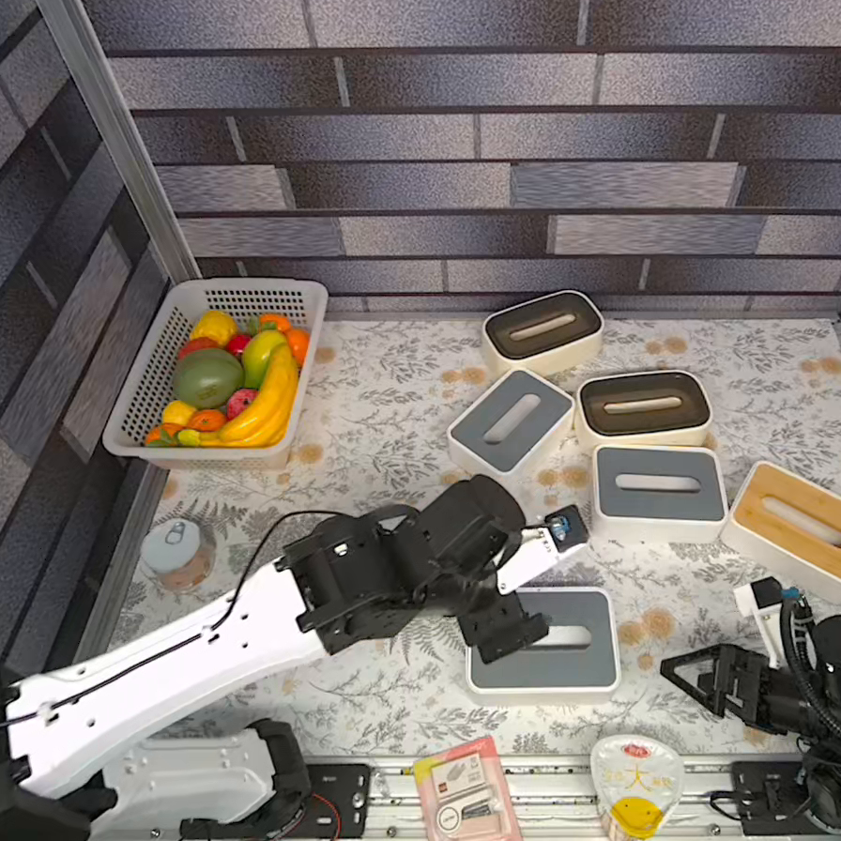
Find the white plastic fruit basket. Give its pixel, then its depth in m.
(217, 375), 1.041 m
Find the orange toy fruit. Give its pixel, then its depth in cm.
(297, 339), 111.7 cm
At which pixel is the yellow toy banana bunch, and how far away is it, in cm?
(262, 424), 97.9 cm
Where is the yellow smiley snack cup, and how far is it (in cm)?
(636, 779), 68.9 cm
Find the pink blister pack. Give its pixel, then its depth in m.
(471, 818), 0.723 m
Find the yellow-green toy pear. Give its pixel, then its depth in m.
(259, 346), 1.077 m
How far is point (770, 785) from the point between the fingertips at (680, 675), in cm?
16.5
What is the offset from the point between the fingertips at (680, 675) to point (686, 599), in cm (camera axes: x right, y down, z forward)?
5.1, -3.2, 16.0
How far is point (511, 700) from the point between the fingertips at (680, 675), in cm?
20.8
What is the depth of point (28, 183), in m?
0.805
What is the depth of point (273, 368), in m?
1.026
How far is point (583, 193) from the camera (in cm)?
108.9
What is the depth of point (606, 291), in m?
1.241
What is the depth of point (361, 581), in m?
0.464
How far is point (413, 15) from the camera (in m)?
0.880
